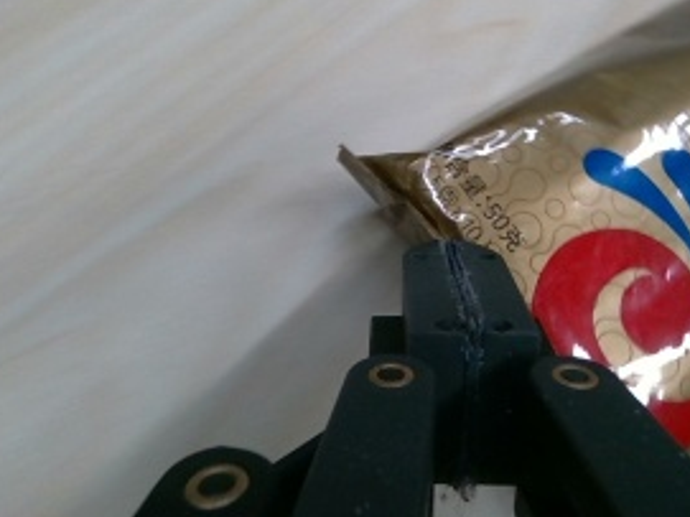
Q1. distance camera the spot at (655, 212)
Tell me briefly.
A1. It's roughly 3.8 inches from the lens.

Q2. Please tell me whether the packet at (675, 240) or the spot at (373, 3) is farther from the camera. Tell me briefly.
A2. The spot at (373, 3) is further away.

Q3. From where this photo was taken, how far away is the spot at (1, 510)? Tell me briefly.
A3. Maybe 4.4 inches.

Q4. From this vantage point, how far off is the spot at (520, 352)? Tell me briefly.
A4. Its depth is about 2.9 inches.

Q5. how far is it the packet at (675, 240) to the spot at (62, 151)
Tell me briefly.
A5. That's roughly 5.3 inches.

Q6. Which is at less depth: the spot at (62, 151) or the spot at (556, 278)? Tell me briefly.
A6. Pretty sure it's the spot at (556, 278).

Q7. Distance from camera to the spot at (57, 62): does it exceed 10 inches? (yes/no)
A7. No.

